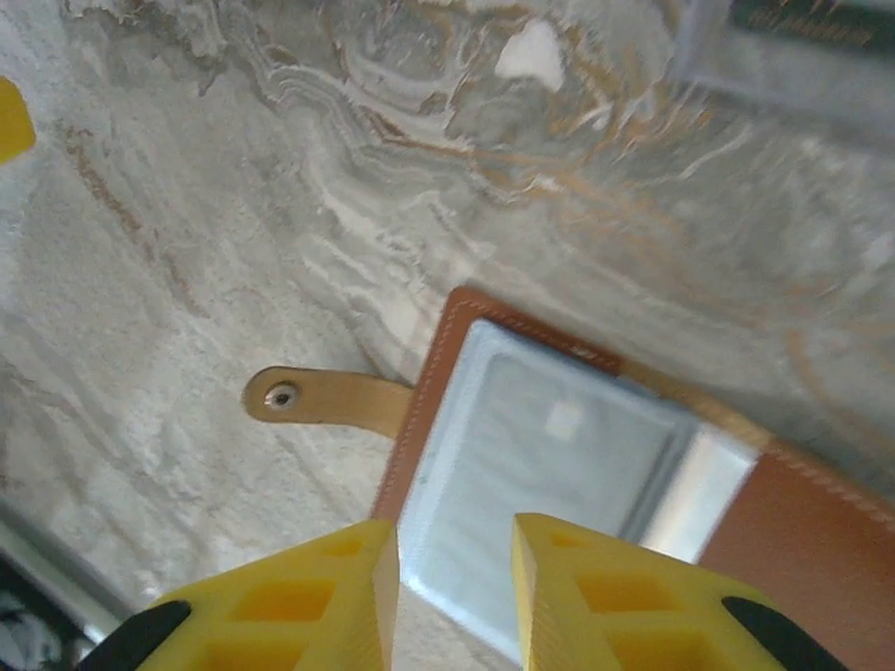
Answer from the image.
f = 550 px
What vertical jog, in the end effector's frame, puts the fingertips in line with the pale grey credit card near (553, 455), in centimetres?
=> 2.9 down
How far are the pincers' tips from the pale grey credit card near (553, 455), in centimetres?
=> 7.4
